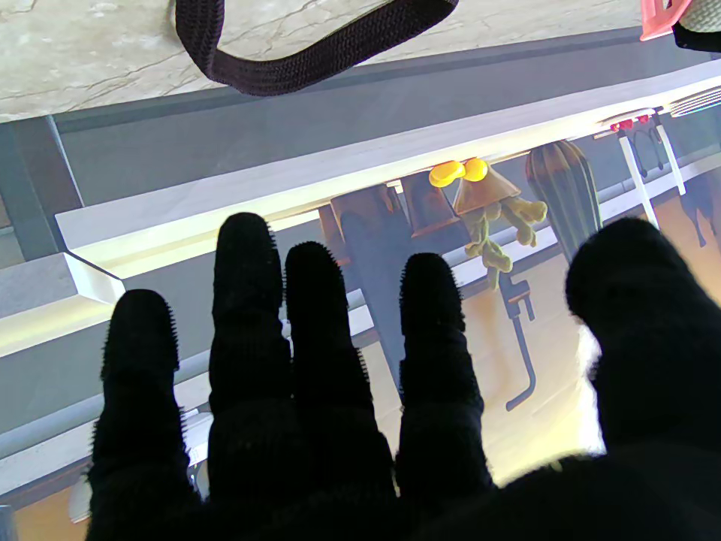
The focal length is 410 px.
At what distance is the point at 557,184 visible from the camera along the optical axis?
2.032 ft

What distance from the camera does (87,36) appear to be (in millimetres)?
227

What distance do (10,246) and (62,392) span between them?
12.9 centimetres

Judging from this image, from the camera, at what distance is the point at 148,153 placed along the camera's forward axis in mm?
372

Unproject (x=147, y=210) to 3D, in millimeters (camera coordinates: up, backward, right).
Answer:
(56, -367, -198)

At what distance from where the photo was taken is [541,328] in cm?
57.8

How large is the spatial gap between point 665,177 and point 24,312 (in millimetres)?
931

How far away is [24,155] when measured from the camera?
0.33 meters

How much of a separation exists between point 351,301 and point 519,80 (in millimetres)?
410

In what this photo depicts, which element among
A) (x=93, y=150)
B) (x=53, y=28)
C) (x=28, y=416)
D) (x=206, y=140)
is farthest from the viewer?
(x=206, y=140)

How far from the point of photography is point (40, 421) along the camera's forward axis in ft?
1.04

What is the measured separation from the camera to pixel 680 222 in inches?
29.69

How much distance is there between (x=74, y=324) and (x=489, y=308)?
1.495 feet

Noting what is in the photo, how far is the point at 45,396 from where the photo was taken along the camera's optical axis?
0.32m

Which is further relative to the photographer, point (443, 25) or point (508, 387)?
point (508, 387)

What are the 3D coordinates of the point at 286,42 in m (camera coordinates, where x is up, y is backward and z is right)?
(0.184, -0.327, -0.060)

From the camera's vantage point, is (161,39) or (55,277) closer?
(161,39)

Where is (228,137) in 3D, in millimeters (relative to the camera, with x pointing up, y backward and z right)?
(134, -404, -133)

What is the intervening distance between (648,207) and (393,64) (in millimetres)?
514

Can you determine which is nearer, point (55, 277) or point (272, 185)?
point (55, 277)

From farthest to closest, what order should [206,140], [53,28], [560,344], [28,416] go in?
[560,344]
[206,140]
[28,416]
[53,28]

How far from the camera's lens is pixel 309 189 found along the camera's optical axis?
1.431ft

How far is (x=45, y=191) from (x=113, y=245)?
0.07 m
